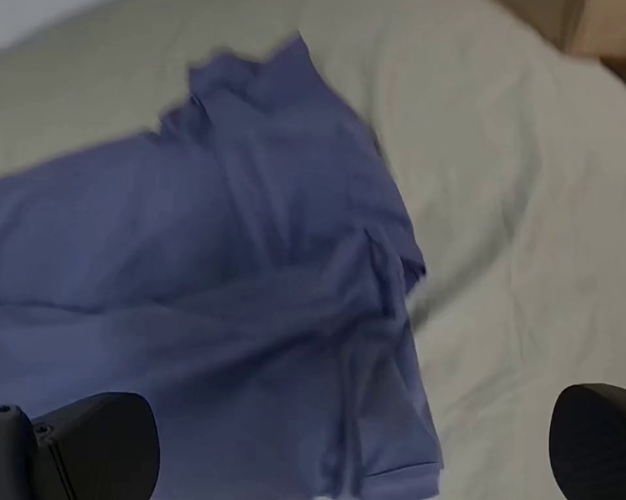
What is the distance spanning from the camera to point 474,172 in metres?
0.279

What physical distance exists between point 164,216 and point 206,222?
0.122ft

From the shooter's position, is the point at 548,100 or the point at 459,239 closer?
the point at 459,239

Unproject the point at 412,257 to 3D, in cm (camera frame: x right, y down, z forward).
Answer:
(6.6, 0.6, 24.0)

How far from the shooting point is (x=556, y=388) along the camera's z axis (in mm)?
194

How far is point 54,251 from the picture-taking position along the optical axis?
0.271 m

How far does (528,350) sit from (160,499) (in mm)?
250

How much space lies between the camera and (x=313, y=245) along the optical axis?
0.255 m

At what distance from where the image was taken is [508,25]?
1.313ft

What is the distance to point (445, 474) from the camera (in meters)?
0.182

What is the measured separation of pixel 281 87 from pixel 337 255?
0.195 meters

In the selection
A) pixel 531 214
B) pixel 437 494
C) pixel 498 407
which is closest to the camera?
pixel 437 494

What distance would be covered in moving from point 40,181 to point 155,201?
16.2 centimetres

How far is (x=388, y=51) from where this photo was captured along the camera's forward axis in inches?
14.69

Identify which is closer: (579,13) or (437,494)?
(437,494)

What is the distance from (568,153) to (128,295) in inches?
15.35

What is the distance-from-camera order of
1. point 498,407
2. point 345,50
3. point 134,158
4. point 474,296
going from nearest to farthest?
point 498,407
point 474,296
point 134,158
point 345,50

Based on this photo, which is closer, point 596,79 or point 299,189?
point 299,189

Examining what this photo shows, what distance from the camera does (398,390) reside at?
0.194 metres

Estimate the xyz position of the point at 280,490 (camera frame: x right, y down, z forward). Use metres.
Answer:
(-0.021, 0.133, 0.179)

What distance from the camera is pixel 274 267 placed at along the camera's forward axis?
0.824 feet

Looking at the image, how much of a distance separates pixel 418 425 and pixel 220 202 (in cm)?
20.7

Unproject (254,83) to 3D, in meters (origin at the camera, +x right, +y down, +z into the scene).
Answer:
(-0.061, -0.164, 0.343)
